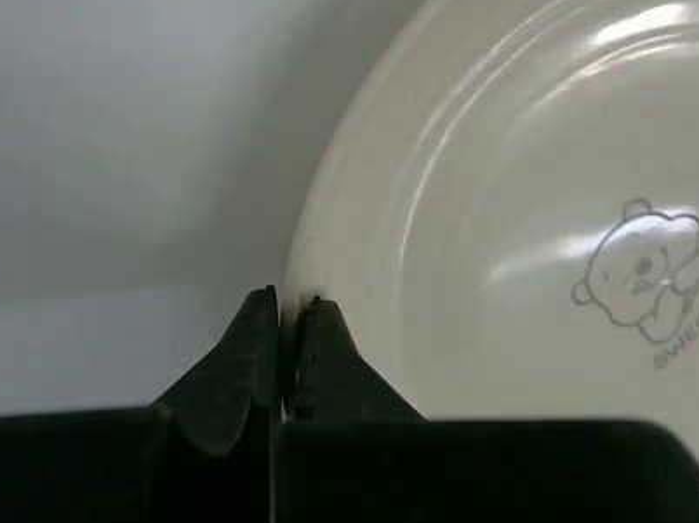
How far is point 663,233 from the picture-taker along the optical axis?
16.2 centimetres

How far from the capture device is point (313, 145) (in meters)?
0.146

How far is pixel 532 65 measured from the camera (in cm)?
14.3

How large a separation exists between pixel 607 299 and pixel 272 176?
0.284 feet

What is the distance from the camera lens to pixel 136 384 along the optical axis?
0.166 meters

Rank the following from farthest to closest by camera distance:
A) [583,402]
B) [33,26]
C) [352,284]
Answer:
[583,402] > [352,284] > [33,26]

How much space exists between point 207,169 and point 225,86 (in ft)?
0.060

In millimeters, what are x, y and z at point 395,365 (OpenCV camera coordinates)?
(11, 25, 164)

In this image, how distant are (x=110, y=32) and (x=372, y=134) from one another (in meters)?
0.056

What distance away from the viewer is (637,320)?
0.171 m

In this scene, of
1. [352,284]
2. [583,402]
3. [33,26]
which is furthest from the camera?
[583,402]

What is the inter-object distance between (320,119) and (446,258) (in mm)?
43

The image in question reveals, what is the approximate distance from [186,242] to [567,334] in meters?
0.094

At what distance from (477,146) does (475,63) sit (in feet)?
0.059

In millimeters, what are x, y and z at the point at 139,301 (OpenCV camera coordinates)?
(-48, 9, 156)

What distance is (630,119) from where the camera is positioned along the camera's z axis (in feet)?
0.490

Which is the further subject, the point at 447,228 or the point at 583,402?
the point at 583,402

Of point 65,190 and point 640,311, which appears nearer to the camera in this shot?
point 65,190

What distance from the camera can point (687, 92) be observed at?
0.149 m

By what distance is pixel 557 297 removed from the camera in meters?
0.164

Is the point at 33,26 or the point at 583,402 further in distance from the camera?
the point at 583,402

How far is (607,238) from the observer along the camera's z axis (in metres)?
0.160

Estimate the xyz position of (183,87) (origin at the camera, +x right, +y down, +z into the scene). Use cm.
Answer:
(-3.4, -3.6, 13.8)
